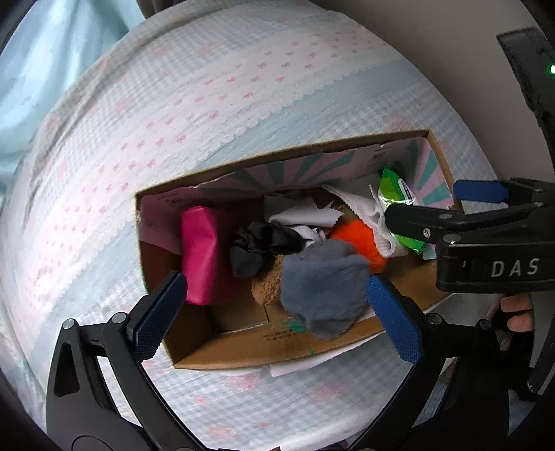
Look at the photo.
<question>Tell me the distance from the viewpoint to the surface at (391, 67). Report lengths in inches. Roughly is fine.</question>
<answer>12 in.</answer>
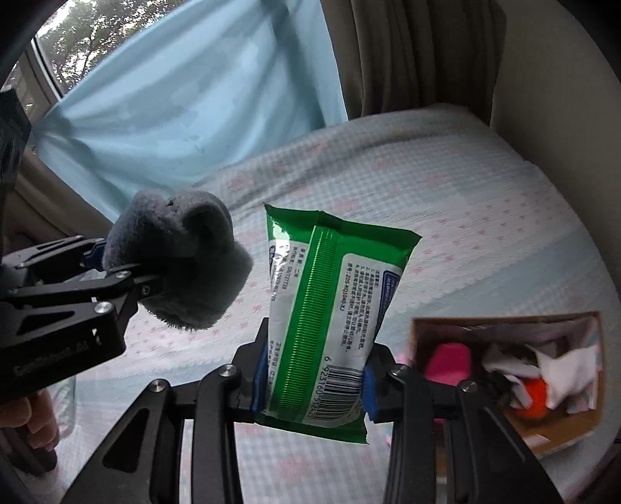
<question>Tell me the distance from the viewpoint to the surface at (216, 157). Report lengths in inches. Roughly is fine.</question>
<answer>32 in.</answer>
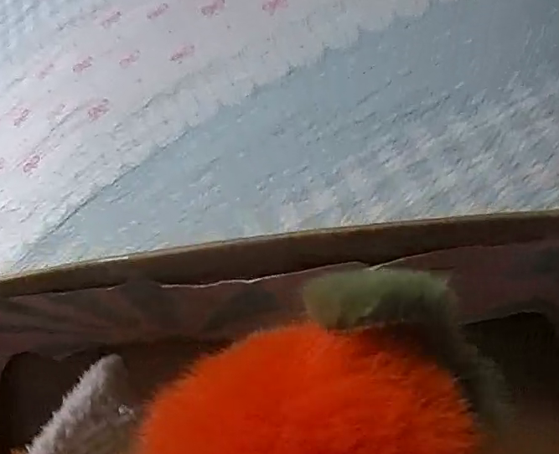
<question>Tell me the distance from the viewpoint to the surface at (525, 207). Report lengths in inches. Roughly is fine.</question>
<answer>8 in.</answer>
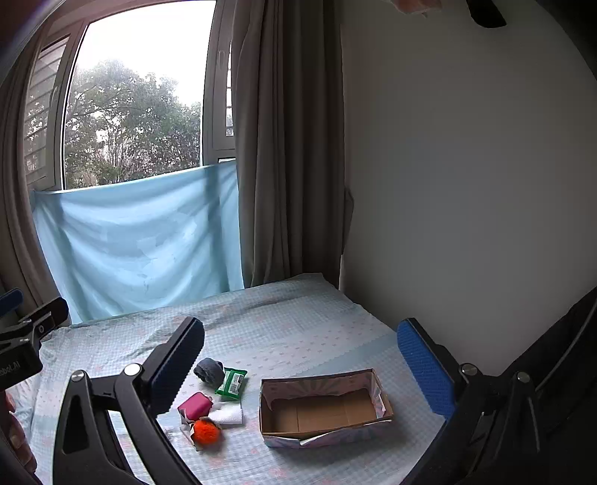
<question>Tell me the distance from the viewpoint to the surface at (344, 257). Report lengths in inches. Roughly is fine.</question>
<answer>51 in.</answer>
